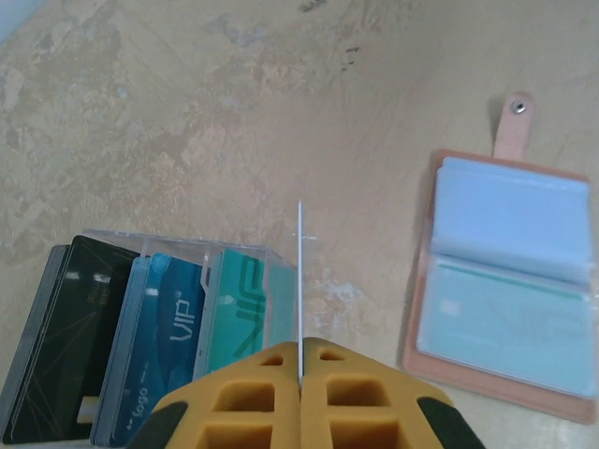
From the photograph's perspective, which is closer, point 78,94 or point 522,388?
point 522,388

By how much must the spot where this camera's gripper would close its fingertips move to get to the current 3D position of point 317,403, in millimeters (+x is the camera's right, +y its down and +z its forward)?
(3, -3, -32)

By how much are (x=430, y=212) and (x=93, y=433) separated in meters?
0.229

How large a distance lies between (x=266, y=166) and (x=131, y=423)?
18.4 cm

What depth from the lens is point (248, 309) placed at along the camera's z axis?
7.90 inches

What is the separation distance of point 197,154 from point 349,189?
0.122m

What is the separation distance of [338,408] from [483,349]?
0.607 ft

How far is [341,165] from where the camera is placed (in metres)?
0.276

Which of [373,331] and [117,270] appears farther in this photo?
[373,331]

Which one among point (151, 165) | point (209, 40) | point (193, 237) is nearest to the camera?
point (193, 237)

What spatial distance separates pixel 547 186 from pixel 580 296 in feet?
0.243

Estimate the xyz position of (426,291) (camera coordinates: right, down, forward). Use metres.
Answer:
(0.080, 0.043, 0.224)

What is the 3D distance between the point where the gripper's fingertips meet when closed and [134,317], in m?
0.115

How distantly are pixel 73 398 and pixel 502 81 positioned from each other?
0.360 metres

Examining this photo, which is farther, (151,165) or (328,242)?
(151,165)

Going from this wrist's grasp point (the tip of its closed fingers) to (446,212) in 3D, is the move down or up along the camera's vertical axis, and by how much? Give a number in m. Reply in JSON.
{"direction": "up", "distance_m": 0.040}

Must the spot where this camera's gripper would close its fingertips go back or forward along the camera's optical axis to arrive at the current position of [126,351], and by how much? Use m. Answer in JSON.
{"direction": "forward", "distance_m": 0.076}

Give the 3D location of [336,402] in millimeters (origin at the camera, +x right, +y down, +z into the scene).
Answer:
(8, 36, 71)

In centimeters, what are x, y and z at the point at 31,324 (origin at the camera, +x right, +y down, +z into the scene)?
(-11.9, 4.6, 16.3)

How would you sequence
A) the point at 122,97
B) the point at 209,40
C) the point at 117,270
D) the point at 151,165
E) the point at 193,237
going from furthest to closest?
the point at 209,40, the point at 122,97, the point at 151,165, the point at 193,237, the point at 117,270

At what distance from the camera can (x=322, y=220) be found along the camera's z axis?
10.15 inches

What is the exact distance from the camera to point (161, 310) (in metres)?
0.184

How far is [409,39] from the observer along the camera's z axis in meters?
0.324

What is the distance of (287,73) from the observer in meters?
0.317

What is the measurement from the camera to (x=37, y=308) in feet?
0.544

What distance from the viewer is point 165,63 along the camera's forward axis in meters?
0.332

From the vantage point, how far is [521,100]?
0.895ft
